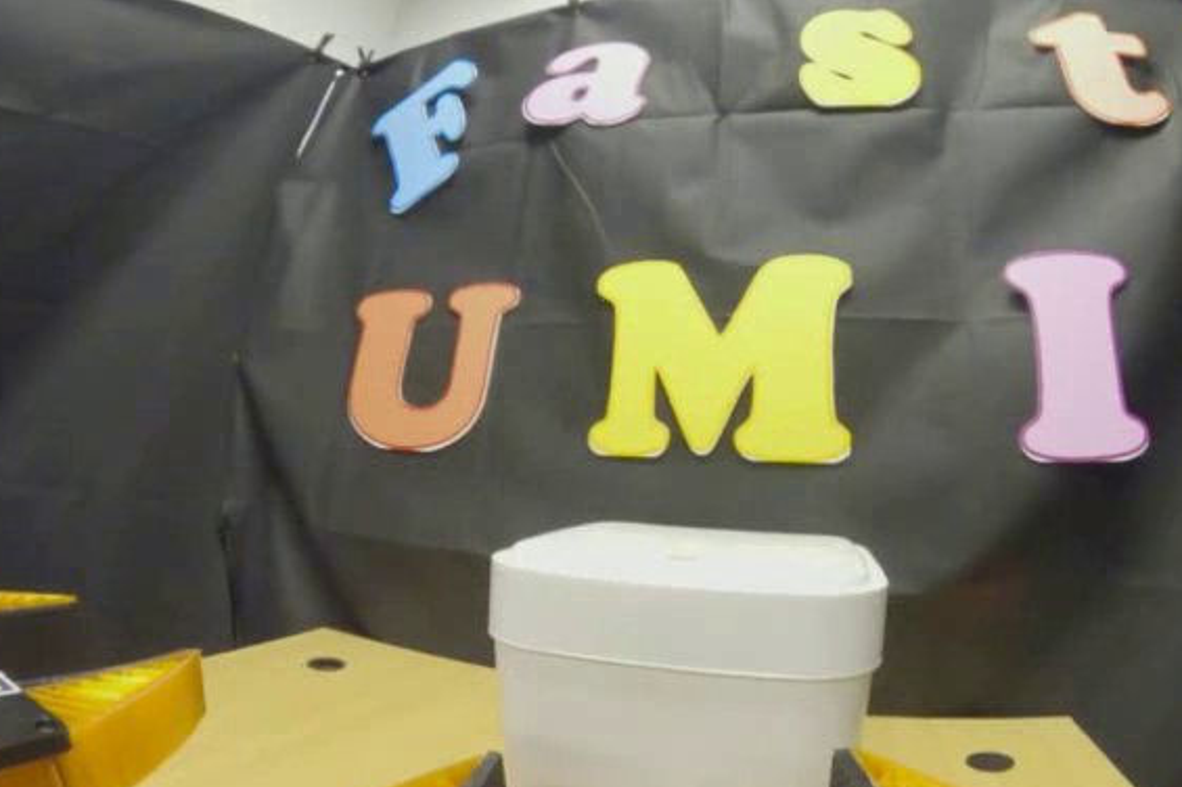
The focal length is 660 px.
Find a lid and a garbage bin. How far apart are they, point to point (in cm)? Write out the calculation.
Lid: pixel (689, 576), depth ≈ 30.6 cm
Garbage bin: pixel (683, 741), depth ≈ 29.8 cm
Gap in the image plane ≈ 9.3 cm
Depth gap = 30.6 − 29.8 = 0.8 cm
Straight-line distance = √(gap in the image plane² + depth gap²) = √(9.3² + 0.8²) = 9.3 cm
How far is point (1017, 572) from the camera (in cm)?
72.1
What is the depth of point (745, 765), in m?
0.293
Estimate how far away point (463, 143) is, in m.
1.033
